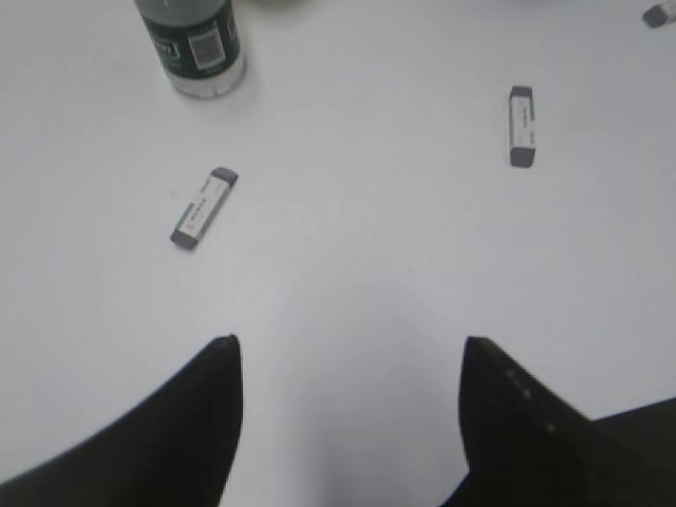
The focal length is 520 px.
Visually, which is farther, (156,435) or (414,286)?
(414,286)

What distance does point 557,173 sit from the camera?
378 mm

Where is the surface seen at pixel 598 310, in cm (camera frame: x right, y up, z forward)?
(16.9, -4.8, 34.0)

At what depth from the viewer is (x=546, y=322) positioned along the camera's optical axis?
1.102 ft

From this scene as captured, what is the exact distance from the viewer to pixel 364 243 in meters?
0.353

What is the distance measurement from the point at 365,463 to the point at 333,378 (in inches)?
1.99

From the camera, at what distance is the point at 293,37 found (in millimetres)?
421

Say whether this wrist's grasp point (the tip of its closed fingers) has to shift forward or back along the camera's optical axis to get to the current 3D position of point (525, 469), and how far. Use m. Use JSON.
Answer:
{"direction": "back", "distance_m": 0.038}

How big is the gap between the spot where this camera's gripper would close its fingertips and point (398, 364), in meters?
0.211

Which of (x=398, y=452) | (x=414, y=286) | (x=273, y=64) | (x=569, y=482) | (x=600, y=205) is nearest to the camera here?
(x=569, y=482)

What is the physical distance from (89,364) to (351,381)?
0.159m

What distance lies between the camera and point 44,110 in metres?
0.386

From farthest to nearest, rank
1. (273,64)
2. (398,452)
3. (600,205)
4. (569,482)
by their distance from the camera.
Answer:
(273,64) > (600,205) > (398,452) > (569,482)

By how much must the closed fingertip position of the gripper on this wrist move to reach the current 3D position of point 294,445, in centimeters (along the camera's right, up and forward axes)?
(-2.8, -9.0, 18.4)

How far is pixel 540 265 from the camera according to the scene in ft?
1.150

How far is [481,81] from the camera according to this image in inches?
16.09

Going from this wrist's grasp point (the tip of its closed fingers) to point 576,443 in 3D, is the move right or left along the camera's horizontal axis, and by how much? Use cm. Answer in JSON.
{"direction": "right", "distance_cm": 3.2}

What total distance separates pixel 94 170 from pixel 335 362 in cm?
21.5

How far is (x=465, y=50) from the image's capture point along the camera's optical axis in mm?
420

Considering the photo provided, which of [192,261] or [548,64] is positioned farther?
[548,64]

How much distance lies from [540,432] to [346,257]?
271 mm

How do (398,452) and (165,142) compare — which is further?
(165,142)

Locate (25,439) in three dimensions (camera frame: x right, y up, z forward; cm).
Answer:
(-18.0, -11.7, 30.1)

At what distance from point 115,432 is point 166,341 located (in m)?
0.258

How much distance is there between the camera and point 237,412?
0.377 ft

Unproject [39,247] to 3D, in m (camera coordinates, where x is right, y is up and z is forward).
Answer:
(-0.197, -0.008, 0.345)

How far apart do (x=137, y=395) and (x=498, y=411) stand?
271 mm
